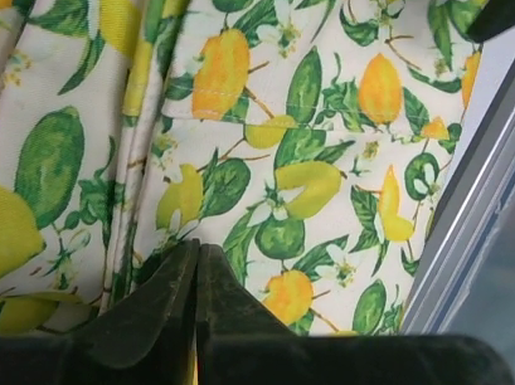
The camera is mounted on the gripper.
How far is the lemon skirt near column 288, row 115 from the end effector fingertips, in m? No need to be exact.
approx. 0.05 metres
